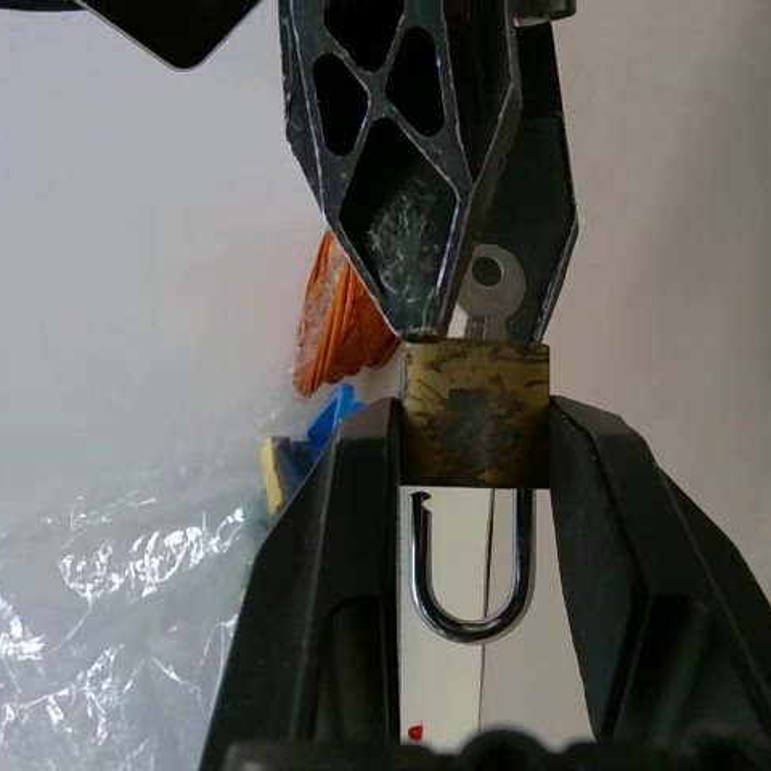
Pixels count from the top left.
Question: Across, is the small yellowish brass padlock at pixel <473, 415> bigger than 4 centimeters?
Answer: no

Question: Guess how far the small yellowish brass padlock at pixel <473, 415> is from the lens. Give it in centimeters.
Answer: 9.5 centimeters

